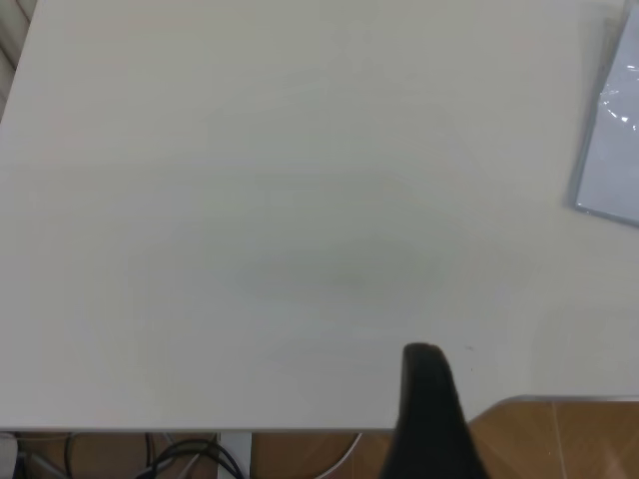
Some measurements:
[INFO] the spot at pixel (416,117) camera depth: 53.9 cm
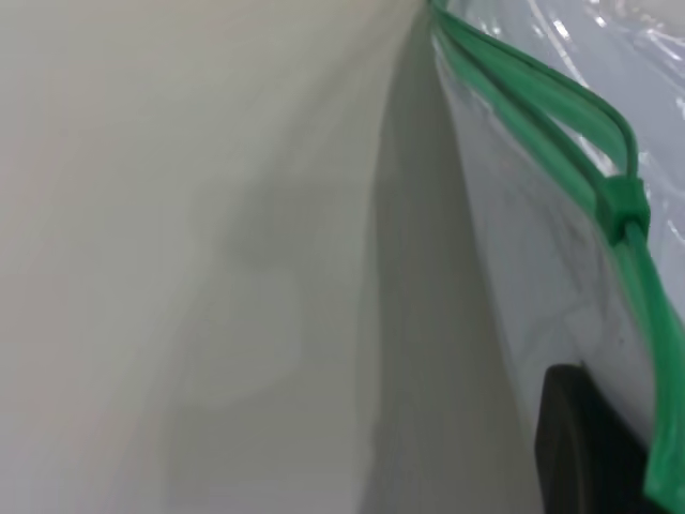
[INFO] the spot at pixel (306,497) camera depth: 17.5 cm
